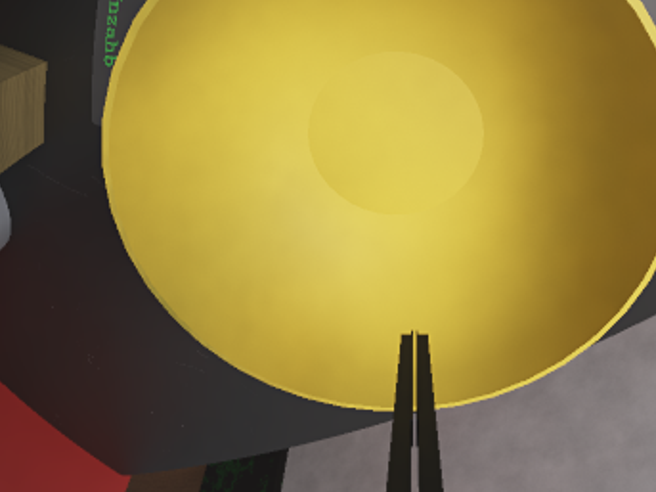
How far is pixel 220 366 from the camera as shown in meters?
0.315

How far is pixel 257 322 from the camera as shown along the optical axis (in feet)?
0.651

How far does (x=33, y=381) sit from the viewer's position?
412 millimetres

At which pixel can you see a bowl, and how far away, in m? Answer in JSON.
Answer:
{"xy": [394, 142], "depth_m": 0.192}

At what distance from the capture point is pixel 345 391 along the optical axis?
0.193m

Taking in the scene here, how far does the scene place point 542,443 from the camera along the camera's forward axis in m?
0.518

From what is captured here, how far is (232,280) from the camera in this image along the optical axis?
0.646ft

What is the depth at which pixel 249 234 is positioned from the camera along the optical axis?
20.3 cm

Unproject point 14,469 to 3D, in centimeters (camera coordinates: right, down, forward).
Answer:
(-39.6, 27.0, 40.3)

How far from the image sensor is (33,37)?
191 millimetres

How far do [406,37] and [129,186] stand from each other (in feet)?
0.398

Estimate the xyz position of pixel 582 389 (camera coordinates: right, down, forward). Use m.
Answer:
(0.352, 0.214, 0.533)
